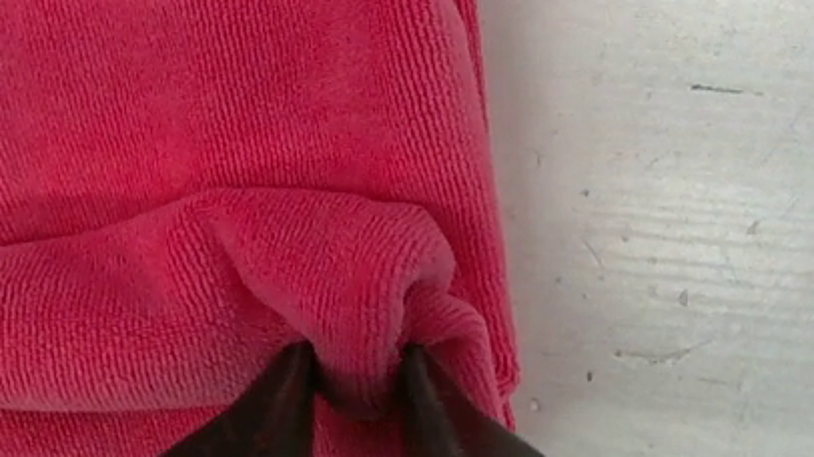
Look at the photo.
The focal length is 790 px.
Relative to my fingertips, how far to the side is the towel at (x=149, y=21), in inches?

Roughly 1.6 inches to the left for the towel at (x=149, y=21).

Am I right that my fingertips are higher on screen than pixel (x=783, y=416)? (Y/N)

Y.

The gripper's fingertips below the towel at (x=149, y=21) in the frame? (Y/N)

Y.

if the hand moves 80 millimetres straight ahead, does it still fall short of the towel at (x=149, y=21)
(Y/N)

N

